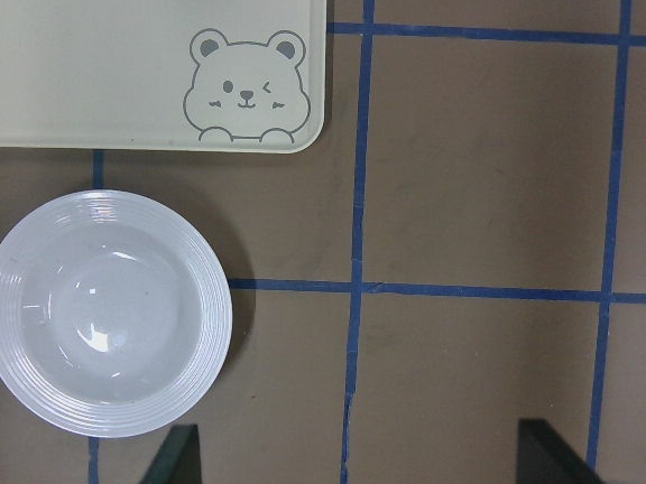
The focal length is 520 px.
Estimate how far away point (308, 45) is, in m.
0.476
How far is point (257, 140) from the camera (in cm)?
48.3
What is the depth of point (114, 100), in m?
0.478
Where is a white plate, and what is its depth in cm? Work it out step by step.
Pixel: (108, 304)
Edges: (106, 191), (106, 436)
Apparent span = 436 - 191 = 245 px
True span ≈ 22.4 cm
Depth = focal length × true span / apparent span = 520 × 22.4 / 245 = 47.5 cm
